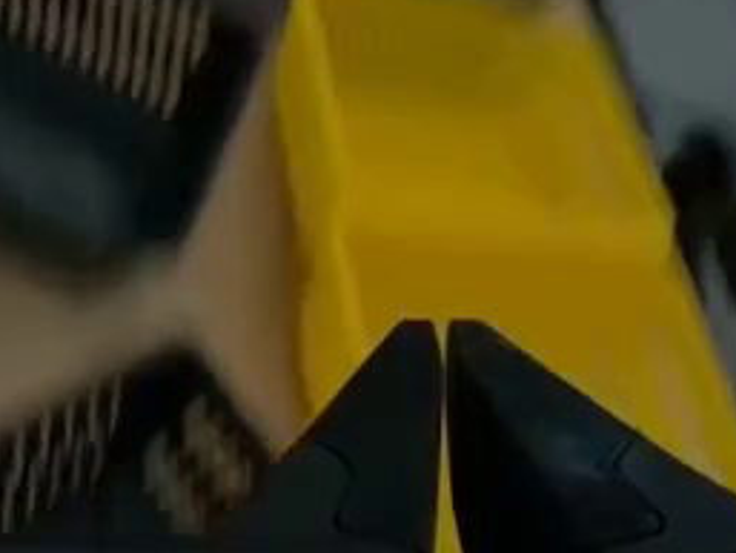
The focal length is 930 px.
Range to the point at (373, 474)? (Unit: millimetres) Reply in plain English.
Seen from the camera, the point at (373, 474) lies at a depth of 68 mm.
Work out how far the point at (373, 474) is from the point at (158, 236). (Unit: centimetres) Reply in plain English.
From the point at (373, 474) to the point at (158, 236) it is 26.4 cm.
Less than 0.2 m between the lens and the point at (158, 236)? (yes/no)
no
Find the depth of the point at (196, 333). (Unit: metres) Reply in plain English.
In camera coordinates, the point at (196, 333) has a depth of 0.314 m.
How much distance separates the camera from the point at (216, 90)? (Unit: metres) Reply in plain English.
The point at (216, 90) is at a depth of 0.330 m.
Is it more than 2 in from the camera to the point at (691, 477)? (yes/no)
yes
